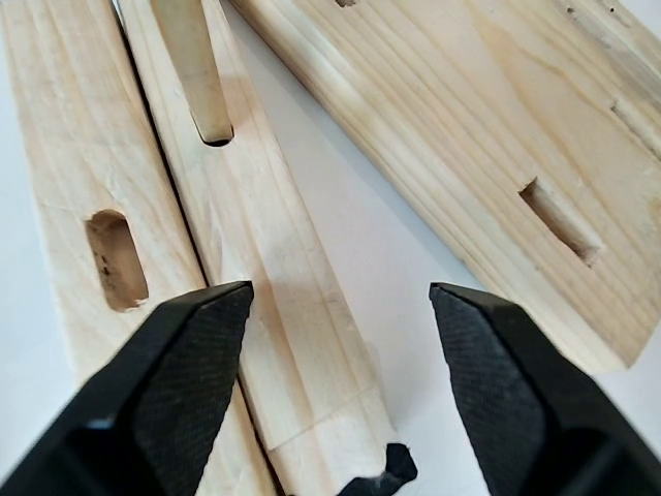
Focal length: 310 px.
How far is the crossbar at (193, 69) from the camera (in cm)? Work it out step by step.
Actual size ≈ 1.1 cm
Edges: (177, 75), (214, 63)
Size in the image = √((214 - 177)² + (75 - 63)²) = 39 px
Depth = focal length · actual size / size in the image = 310 · 1.1 / 39 = 8.7 cm
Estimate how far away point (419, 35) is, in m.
0.135
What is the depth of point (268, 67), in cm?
15.1
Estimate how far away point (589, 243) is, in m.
0.127
